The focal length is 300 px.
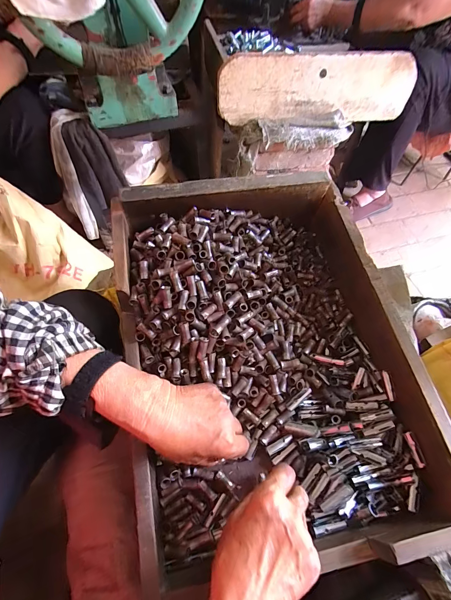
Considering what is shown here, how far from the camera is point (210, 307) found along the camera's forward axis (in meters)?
0.36

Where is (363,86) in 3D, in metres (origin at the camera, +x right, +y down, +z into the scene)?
(0.347, -0.538, 0.755)

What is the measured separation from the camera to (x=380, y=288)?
38.5cm

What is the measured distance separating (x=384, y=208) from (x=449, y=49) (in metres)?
0.47

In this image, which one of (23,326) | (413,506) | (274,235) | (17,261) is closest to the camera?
(23,326)

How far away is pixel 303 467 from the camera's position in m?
0.36

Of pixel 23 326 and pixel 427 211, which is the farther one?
pixel 427 211

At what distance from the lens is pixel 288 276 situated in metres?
0.44

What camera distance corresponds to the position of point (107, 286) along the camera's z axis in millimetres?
478

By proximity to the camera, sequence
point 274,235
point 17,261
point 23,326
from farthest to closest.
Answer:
1. point 17,261
2. point 274,235
3. point 23,326

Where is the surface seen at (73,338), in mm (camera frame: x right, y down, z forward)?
(-158, 40, 311)

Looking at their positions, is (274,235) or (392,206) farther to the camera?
(392,206)

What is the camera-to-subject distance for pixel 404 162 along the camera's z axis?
1232 mm

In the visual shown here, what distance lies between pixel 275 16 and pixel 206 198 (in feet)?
3.34

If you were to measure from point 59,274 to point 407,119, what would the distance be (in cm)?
106.6

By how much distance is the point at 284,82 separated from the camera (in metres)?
0.72

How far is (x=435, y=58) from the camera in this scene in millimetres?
871

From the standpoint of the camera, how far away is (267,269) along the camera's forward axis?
16.51 inches

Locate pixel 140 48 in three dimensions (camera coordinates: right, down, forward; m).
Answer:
(-0.166, -0.491, 0.586)

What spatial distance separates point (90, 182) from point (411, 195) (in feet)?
3.95

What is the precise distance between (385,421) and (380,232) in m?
0.94

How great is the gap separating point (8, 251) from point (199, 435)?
0.56 m

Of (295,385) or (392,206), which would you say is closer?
(295,385)
